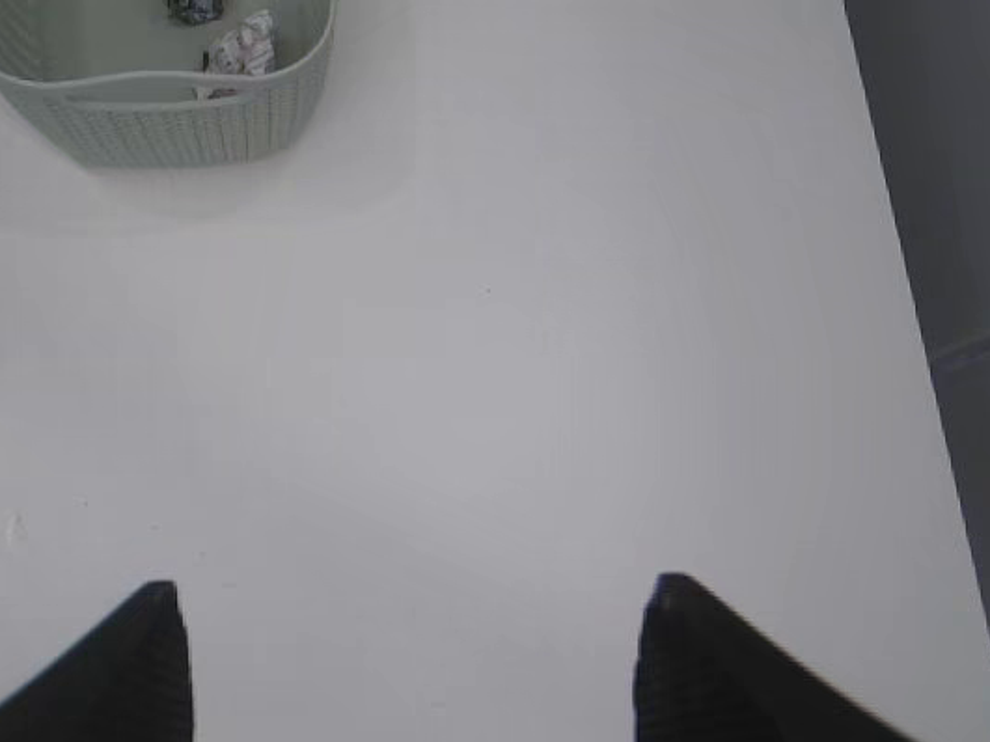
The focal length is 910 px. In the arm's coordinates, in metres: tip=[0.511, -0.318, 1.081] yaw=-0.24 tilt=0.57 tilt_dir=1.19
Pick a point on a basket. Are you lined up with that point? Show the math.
Basket: pixel (144, 116)
Going straight down, the gripper lands at: (340, 555)
Offset right in the picture ≈ -0.084 m
Offset up in the picture ≈ 0.183 m
Picture right, in the arm's axes = (cos(yaw), sin(yaw)) = (cos(-0.24), sin(-0.24)) = (0.971, -0.238)
Picture up, in the arm's axes = (-sin(yaw), cos(yaw)) = (0.238, 0.971)
Move = offset right * picture right + offset up * picture up = -0.084 * (0.971, -0.238) + 0.183 * (0.238, 0.971) = (-0.038, 0.198) m
Target = tip + move = (0.511, -0.318) + (-0.038, 0.198) = (0.473, -0.120) m
Distance to move = sqrt((-0.038)^2 + 0.198^2) = 0.202 m
Lined up (within 0.02 m)? 0.202 >= 0.02, so no
